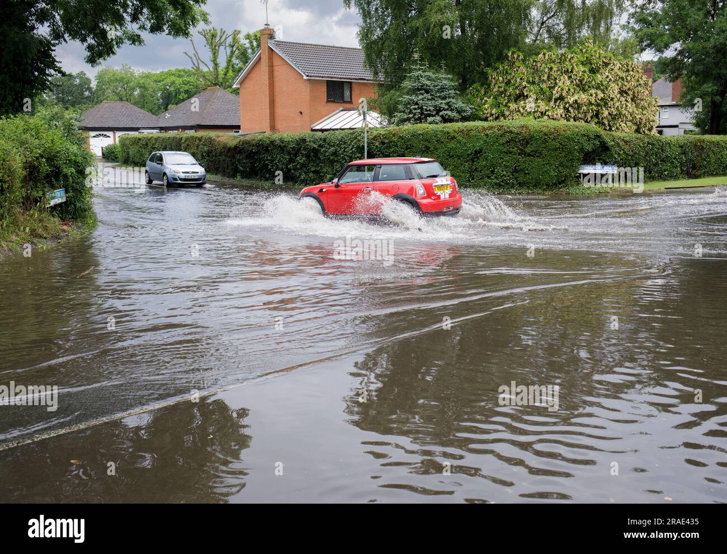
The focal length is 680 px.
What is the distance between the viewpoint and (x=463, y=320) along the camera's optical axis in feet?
24.4

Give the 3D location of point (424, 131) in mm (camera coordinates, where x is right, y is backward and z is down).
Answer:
(2430, -26969, -5759)

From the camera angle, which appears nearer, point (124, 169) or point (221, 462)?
point (221, 462)

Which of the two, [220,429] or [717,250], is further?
[717,250]

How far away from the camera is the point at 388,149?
91.8 ft

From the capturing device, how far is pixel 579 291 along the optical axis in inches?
352

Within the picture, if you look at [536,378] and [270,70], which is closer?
[536,378]

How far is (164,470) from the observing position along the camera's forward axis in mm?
4070

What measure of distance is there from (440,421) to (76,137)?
16566 mm

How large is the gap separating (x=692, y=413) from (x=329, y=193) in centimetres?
1264

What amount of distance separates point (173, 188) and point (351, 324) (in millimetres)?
25927

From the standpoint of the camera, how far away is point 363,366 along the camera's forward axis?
5.97 meters

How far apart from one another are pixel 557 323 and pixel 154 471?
15.2 feet

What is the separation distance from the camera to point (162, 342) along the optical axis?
22.1ft

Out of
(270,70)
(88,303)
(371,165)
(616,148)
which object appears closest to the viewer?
(88,303)

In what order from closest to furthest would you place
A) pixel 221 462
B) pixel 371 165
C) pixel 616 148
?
pixel 221 462, pixel 371 165, pixel 616 148

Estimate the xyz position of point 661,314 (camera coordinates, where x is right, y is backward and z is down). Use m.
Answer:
(3.32, -7.57, 0.41)

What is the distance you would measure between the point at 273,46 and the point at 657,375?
42.5 m

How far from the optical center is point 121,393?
5.36 m

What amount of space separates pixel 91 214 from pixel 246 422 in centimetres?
1488

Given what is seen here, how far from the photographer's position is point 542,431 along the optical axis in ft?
14.8

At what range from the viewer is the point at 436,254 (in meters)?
12.2

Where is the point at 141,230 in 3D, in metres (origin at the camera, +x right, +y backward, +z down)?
(-5.38, -16.48, -1.12)
